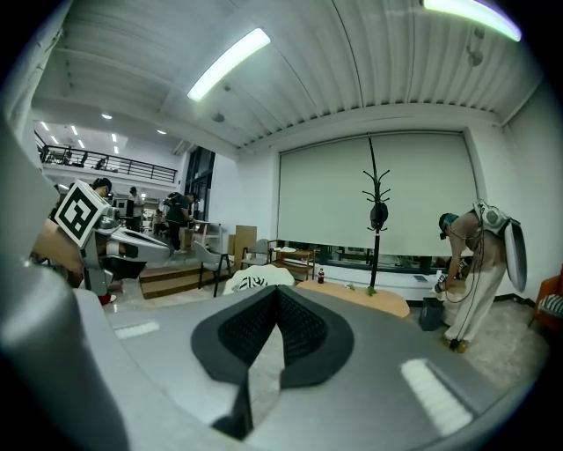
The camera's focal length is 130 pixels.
Depth to point (373, 225), please. A rough figure will do.
1.3 m

How far from the camera would you say point (400, 212) is? A rough figure will do.
1.4 m

point (280, 207) further than 4 m from cam
No

